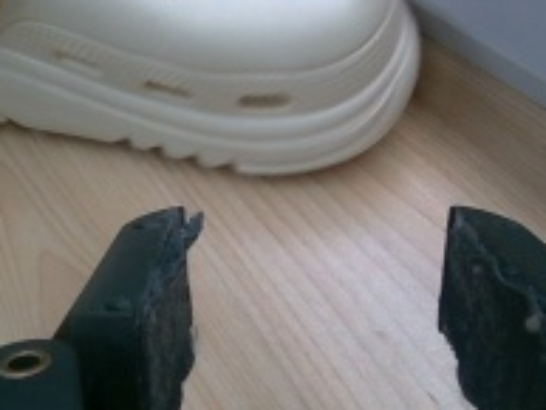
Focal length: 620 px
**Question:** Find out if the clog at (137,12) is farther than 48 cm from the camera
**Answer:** nope

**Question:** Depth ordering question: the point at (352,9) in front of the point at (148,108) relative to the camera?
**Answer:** yep

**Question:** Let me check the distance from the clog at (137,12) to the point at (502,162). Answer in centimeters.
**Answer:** 13.8 cm

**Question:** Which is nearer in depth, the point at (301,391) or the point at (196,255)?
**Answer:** the point at (301,391)

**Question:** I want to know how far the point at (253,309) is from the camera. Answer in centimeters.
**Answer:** 20.9 cm

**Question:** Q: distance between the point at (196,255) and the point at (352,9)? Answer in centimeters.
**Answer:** 10.0 cm

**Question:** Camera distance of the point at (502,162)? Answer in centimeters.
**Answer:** 22.5 cm

